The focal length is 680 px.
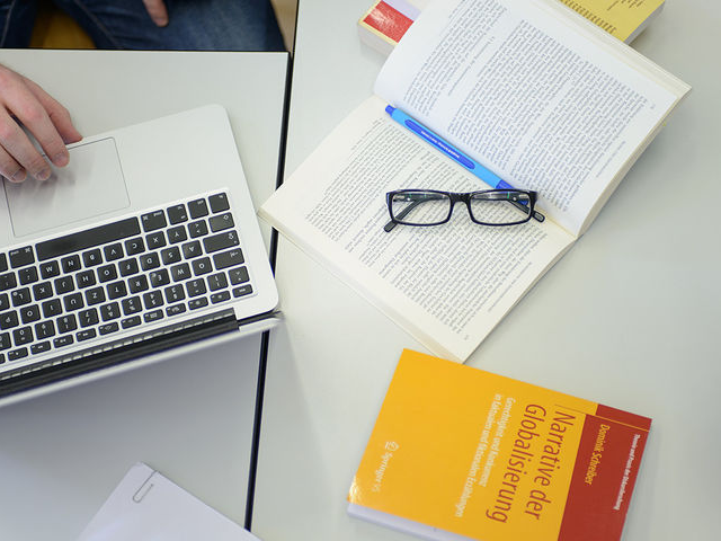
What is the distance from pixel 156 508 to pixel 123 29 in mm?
806

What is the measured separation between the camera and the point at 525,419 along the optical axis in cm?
74

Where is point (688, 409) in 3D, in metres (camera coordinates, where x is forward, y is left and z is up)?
(0.75, -0.36, -0.15)

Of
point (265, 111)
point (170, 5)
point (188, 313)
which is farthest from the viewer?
point (170, 5)

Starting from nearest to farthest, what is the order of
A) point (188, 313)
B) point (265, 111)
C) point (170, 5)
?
point (188, 313) < point (265, 111) < point (170, 5)

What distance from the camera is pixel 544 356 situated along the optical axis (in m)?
0.77

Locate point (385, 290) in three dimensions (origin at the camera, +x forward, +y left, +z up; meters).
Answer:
(0.78, -0.03, -0.02)

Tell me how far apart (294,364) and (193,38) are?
0.66 m

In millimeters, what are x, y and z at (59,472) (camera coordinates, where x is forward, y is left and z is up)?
(768, 341, -229)

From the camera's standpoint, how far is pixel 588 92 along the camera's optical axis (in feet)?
2.51

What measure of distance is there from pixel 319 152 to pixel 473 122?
7.5 inches

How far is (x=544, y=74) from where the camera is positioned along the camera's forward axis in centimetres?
78

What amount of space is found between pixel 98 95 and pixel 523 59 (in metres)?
0.54

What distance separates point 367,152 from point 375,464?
368mm

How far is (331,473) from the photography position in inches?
29.5

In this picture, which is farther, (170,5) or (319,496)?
(170,5)

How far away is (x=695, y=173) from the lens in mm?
831

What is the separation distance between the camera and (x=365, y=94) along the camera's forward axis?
879mm

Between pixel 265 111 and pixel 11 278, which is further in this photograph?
pixel 265 111

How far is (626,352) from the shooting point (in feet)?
2.53

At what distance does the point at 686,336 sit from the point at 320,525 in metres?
0.46

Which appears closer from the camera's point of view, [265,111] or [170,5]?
[265,111]

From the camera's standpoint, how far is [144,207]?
2.65ft
